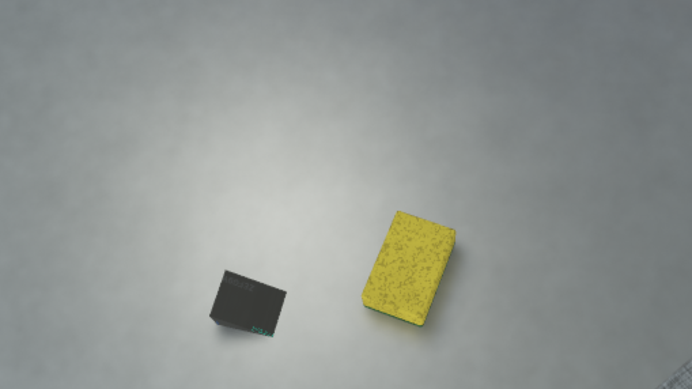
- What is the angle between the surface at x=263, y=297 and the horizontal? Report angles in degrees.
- Roughly 27 deg
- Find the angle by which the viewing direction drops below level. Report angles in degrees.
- Roughly 64 deg
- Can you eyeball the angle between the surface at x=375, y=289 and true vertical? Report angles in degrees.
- Roughly 90 deg
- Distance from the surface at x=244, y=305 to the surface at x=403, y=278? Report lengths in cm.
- Roughly 17 centimetres
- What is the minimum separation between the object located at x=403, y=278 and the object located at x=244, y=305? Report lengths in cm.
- Roughly 8 centimetres
